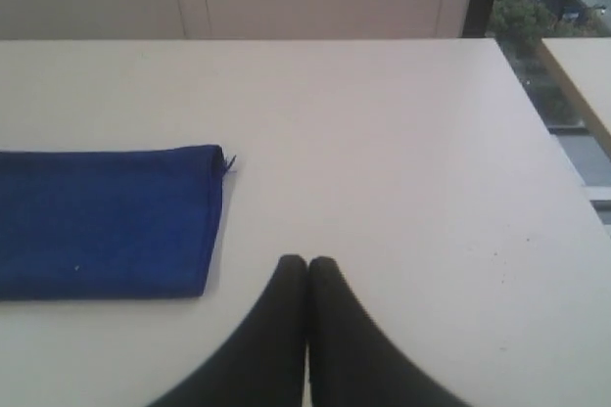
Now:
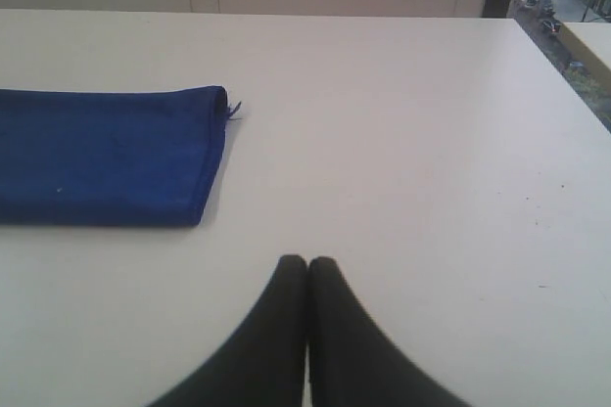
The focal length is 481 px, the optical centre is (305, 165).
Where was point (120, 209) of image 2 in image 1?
[133, 285]
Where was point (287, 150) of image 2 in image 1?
[280, 205]
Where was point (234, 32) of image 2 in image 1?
[224, 65]
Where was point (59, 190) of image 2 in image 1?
[75, 267]
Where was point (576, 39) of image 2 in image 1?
[553, 58]
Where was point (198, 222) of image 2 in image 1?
[202, 291]
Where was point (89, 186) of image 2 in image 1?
[102, 260]
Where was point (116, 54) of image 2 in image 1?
[112, 97]
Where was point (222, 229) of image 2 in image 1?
[225, 297]
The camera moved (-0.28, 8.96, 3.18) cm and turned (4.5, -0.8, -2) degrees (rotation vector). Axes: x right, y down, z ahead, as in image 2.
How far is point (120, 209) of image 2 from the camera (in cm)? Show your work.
Match in image 1: (133, 285)
Lens distortion: small
Without the rotation = (133, 285) rotated by (-4.5, 0.8, 2) degrees = (132, 319)
Disparity in y = 319 - 209 = 110 px
Pixels from centre = 319 - 165 = 154 px
Depth = (focal length · move down - pixels from centre · move ahead) / disparity = (481 · 8.96 - 154 · 3.18) / 110 = (4309.76 - 489.72) / 110 = 3820.04 / 110 = 34.7 cm
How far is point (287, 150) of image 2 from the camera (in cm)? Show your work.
Match in image 1: (280, 205)
Lens distortion: small
Without the rotation = (280, 205) rotated by (-4.5, 0.8, 2) degrees = (284, 243)
Disparity in y = 243 - 150 = 93 px
Pixels from centre = 243 - 165 = 78 px
Depth = (focal length · move down - pixels from centre · move ahead) / disparity = (481 · 8.96 - 78 · 3.18) / 93 = (4309.76 - 248.04) / 93 = 4061.72 / 93 = 43.7 cm
